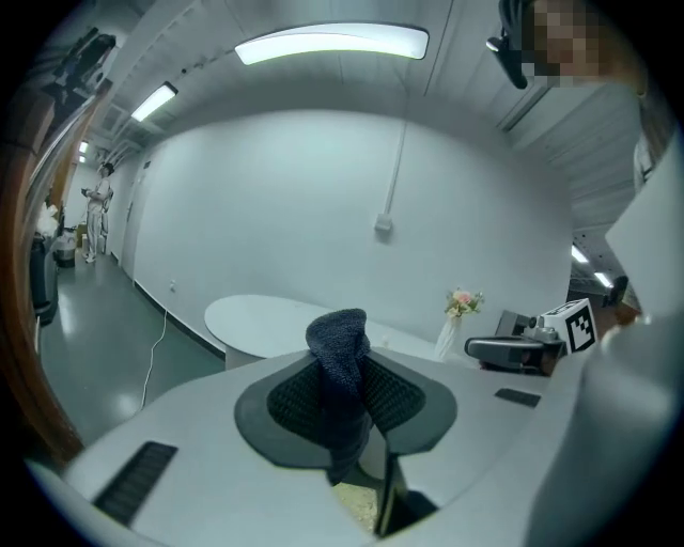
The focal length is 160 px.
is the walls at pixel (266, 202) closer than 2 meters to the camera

yes

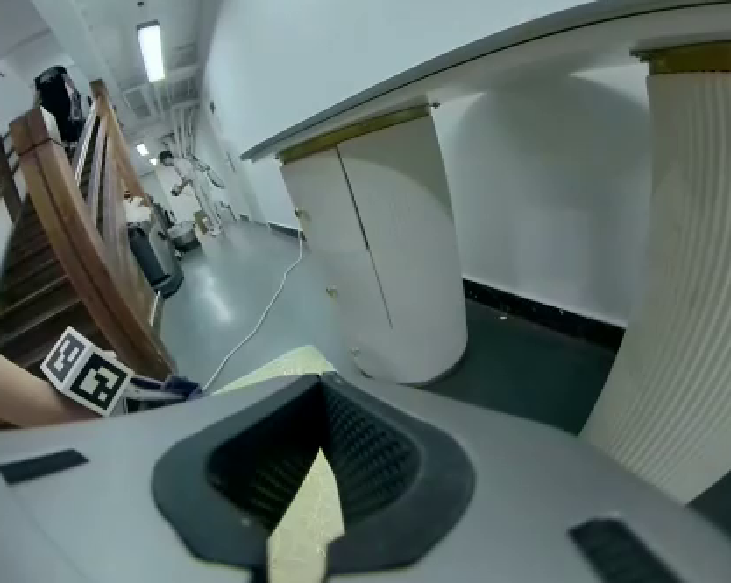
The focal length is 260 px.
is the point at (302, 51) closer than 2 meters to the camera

yes

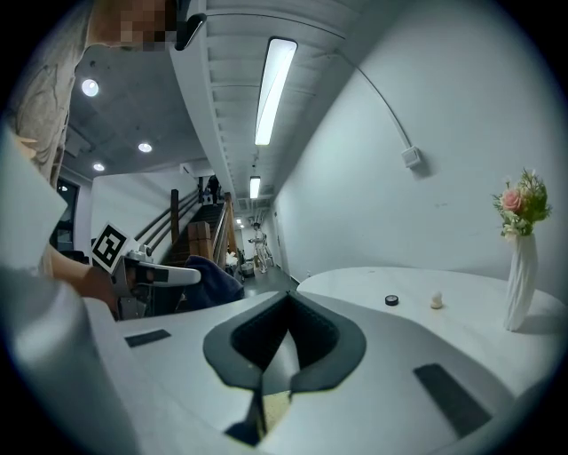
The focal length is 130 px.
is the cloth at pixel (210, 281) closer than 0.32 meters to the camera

yes

